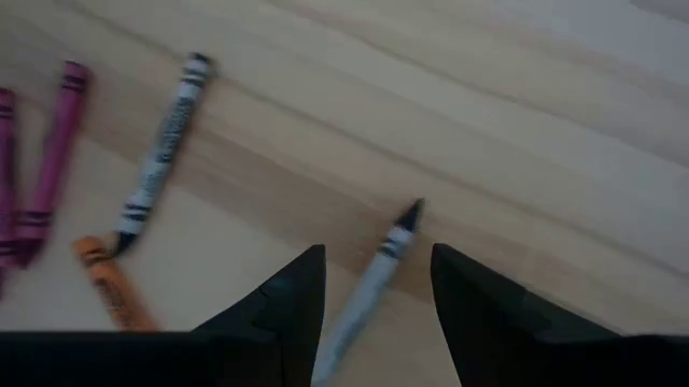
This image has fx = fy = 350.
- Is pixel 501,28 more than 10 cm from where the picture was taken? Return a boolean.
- True
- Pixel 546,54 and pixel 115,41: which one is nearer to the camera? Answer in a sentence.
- Pixel 546,54 is closer to the camera.
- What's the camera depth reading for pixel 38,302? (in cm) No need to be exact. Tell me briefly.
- Somewhere near 15 cm.
